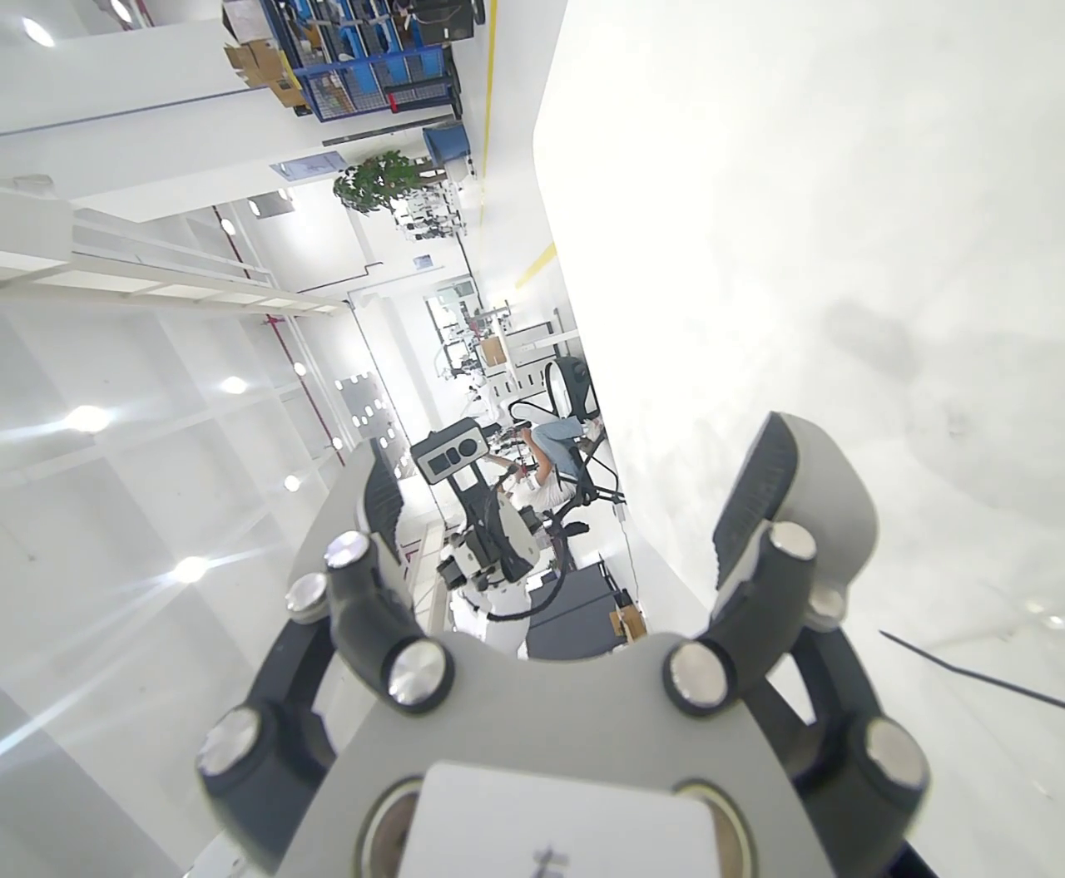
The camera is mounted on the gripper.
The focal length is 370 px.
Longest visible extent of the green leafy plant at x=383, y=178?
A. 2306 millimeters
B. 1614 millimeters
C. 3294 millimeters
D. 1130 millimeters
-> D
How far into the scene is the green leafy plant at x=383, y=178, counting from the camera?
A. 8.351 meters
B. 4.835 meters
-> B
